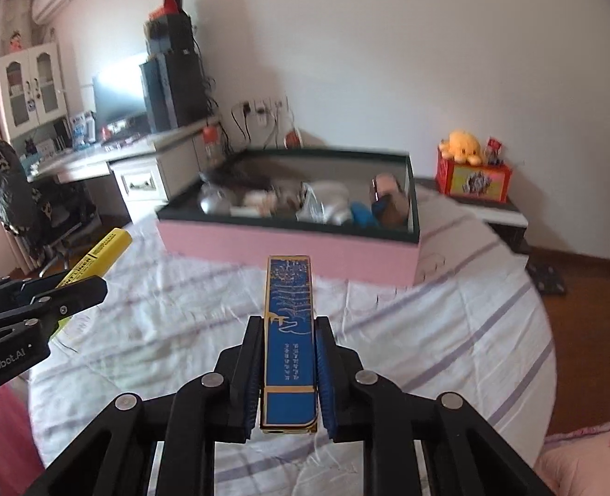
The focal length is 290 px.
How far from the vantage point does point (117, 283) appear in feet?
0.893

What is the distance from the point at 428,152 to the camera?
48.70 inches

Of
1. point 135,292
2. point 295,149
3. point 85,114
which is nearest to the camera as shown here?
point 135,292

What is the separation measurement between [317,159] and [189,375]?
0.369 meters

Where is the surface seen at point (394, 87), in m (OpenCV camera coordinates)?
(0.419, -0.728, 1.110)

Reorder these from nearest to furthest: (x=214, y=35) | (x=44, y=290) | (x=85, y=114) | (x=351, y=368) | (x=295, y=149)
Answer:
(x=351, y=368)
(x=44, y=290)
(x=295, y=149)
(x=214, y=35)
(x=85, y=114)

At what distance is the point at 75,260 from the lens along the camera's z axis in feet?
5.157

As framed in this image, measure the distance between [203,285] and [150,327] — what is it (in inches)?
2.73

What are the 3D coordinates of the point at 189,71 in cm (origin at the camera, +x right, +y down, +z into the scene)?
(-53.0, -84.1, 108.7)

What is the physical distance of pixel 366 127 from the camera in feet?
4.106

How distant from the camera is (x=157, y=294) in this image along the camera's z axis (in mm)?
258

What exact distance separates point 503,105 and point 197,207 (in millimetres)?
1407

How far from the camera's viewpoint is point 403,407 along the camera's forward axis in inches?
2.46

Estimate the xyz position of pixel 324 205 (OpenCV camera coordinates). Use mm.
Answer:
(20, -45, 302)

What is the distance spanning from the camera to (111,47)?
1.195 m

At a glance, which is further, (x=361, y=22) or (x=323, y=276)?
(x=361, y=22)

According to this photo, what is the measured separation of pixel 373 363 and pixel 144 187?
1181mm

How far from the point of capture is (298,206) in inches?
14.26

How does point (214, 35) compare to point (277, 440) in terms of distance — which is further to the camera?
point (214, 35)

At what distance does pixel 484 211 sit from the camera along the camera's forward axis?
100.7cm

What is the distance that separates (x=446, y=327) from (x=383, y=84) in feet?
4.069

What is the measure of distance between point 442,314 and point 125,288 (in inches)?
12.37

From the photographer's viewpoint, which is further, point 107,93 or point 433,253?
point 107,93
